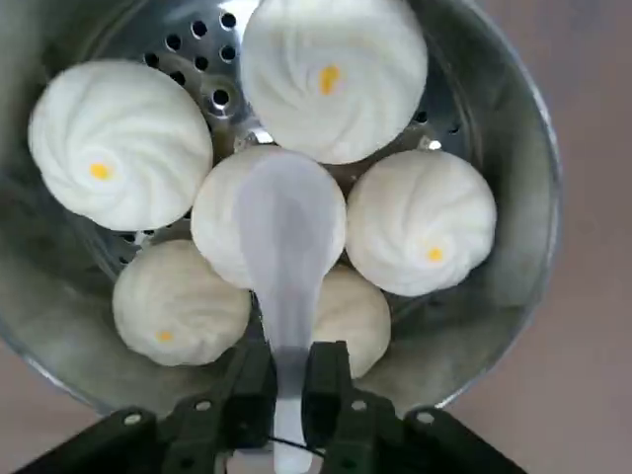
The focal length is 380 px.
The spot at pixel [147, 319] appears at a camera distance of 0.202 m.
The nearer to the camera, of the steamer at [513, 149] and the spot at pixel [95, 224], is the steamer at [513, 149].
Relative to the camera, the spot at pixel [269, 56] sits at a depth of 0.146 m.
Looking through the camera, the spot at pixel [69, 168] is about 0.160 m away.
